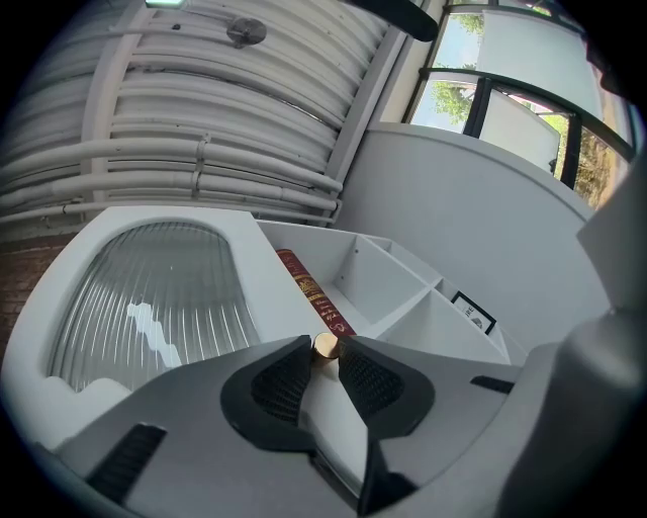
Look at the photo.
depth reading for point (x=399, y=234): 1009 mm.
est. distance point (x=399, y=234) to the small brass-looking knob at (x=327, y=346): 1085 mm.
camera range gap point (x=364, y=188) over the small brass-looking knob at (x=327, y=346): 1105 mm.
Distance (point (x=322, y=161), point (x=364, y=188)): 507 mm.
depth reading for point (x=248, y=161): 678 mm.
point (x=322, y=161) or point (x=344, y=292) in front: Point (x=344, y=292).
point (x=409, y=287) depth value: 427 mm.
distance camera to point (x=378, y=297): 509 mm.
